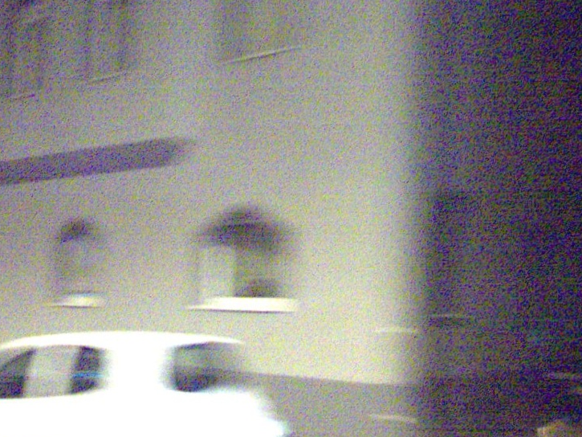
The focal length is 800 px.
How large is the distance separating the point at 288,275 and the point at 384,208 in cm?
132

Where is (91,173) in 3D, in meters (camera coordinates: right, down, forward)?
(-2.84, -0.64, 11.28)

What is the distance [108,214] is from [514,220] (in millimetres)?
5942

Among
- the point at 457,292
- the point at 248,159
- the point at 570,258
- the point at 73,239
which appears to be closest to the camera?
the point at 248,159

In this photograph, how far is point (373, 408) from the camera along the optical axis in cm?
881

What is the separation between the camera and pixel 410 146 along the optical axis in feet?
30.7

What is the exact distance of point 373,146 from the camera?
916 cm

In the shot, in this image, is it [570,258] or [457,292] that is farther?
[570,258]

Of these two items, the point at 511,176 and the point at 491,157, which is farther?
the point at 511,176

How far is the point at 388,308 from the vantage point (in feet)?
29.1

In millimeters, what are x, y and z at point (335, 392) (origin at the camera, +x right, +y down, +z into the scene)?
(487, 1885, 9054)

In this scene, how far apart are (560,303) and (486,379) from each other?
394cm

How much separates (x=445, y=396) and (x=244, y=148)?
3.83 m

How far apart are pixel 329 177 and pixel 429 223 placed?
1215 mm

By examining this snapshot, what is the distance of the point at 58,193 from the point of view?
1158 centimetres

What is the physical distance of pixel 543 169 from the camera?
14004mm

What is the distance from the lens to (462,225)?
10911 millimetres

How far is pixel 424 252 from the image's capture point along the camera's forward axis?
9665mm

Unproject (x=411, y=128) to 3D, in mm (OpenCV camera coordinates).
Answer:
(1264, -934, 9409)

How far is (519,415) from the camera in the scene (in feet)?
40.3

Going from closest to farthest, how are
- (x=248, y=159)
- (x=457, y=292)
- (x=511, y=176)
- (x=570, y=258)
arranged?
1. (x=248, y=159)
2. (x=457, y=292)
3. (x=511, y=176)
4. (x=570, y=258)

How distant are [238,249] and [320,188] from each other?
1.63 m

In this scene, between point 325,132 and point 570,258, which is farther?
point 570,258
